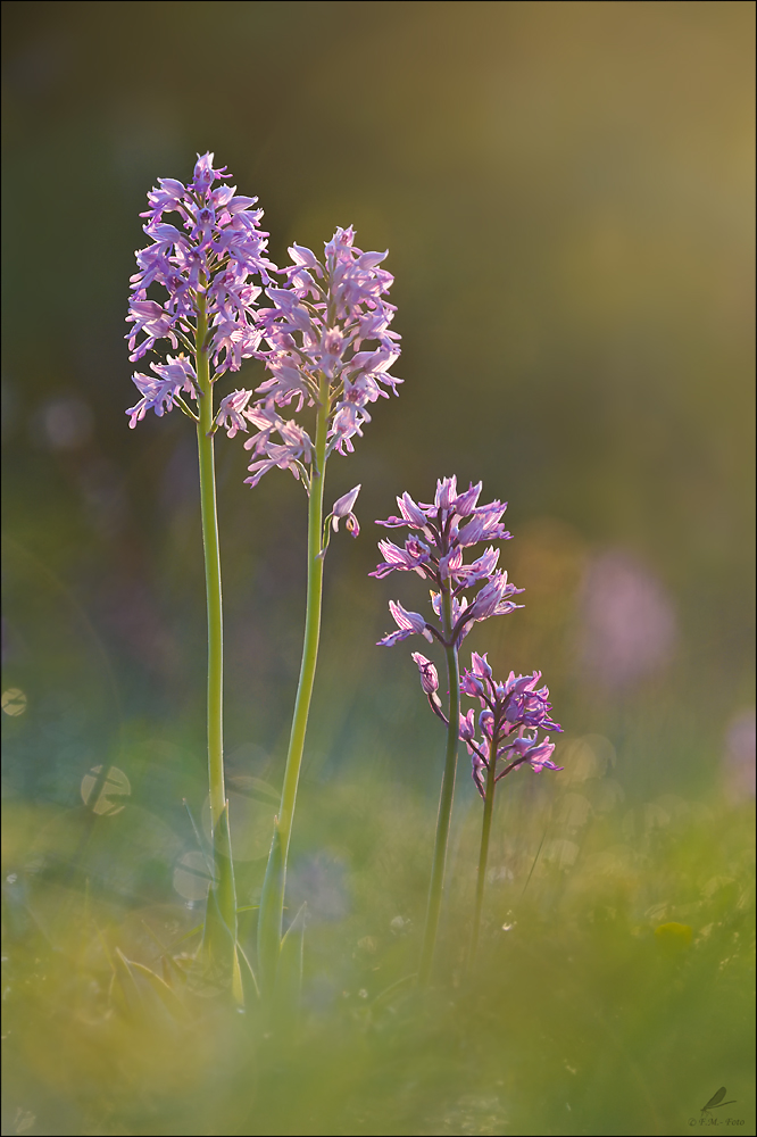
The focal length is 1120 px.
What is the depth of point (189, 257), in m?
0.354
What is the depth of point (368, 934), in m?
0.346
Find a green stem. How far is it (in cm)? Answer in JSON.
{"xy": [299, 716], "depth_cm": 35.1}
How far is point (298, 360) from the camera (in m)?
0.352
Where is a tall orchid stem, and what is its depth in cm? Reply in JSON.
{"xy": [214, 656], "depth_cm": 35.6}
